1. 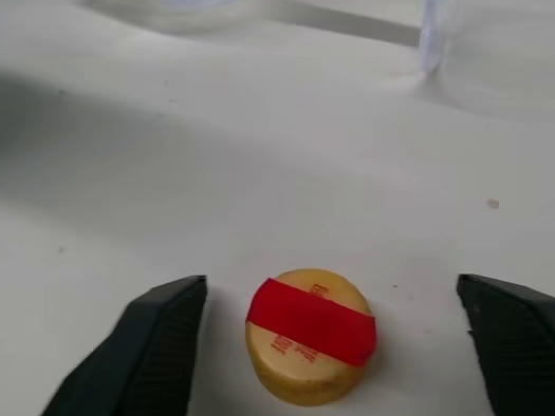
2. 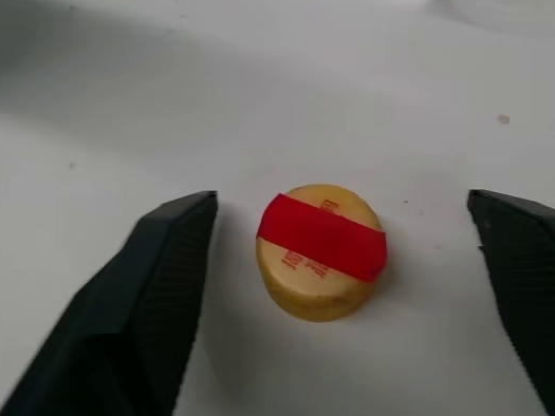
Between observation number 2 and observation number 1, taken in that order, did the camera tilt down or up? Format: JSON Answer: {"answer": "up"}
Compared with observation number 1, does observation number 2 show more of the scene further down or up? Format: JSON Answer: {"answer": "down"}
